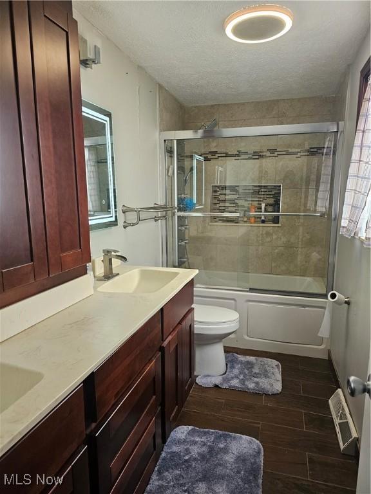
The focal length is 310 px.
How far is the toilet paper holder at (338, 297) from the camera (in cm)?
204.9
